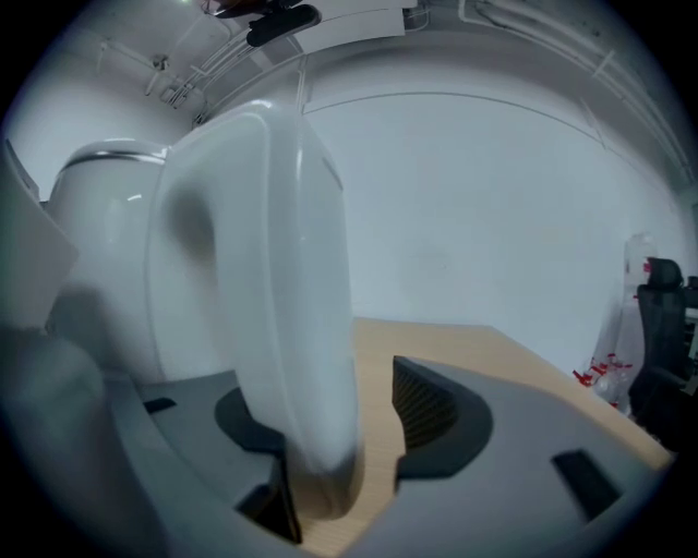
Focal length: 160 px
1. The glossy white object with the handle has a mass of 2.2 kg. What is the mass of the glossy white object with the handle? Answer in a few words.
2.2 kg
2. Estimate the distance between the camera and the spot at column 363, row 213. A rough figure will do.
Approx. 75cm.
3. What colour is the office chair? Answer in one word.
Black
4. I need the actual distance from the spot seen at column 469, row 349 to the spot at column 363, row 213, not the on-screen one. A rough figure will do.
Approx. 69cm.
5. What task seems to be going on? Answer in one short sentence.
The gripper seems to be lining up to grasp the handle of a glossy white object.
6. depth from camera for the spot seen at column 469, row 349
A rough figure will do.
Approx. 42cm.
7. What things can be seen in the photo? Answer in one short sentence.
There is a glossy white object with a handle, a gripper, a light wood surface, a chair, some clear items with red parts, a wall and ceiling pipes.
